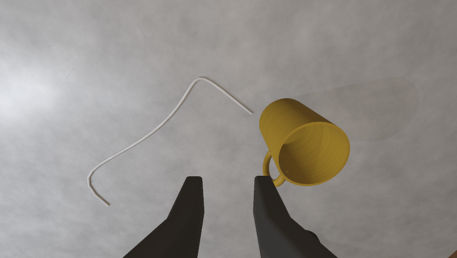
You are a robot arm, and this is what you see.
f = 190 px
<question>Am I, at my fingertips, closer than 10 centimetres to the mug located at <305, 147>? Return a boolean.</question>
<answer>false</answer>
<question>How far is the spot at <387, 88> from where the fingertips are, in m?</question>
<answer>It's 0.337 metres.</answer>
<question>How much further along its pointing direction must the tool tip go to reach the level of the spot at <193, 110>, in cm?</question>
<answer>About 21.9 centimetres along the axis.</answer>
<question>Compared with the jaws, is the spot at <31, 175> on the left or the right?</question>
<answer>I'm going with left.</answer>
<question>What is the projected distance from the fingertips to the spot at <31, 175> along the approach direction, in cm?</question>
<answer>I'd say 21.9 centimetres.</answer>
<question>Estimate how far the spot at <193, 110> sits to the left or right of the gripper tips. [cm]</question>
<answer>Roughly 5.6 centimetres to the left.</answer>
